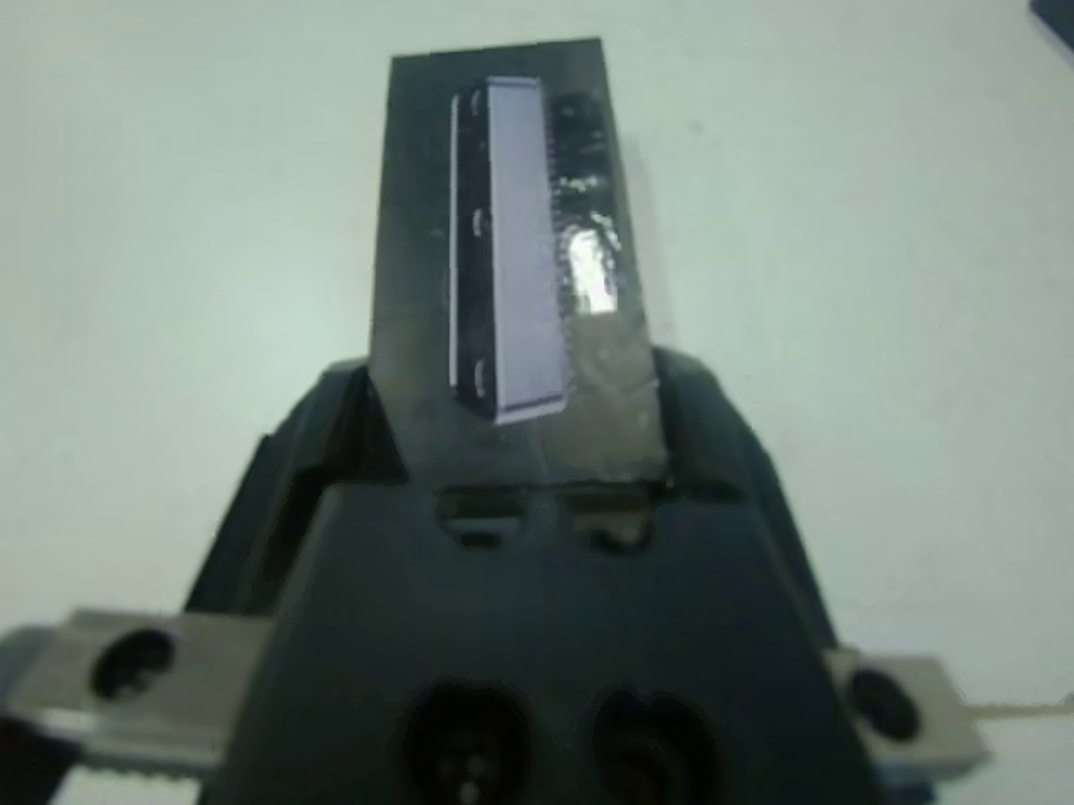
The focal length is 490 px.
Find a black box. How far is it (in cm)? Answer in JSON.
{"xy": [512, 373], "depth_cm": 9.3}
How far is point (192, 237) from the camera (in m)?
0.160
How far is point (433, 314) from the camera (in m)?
0.099
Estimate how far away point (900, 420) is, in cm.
12.7
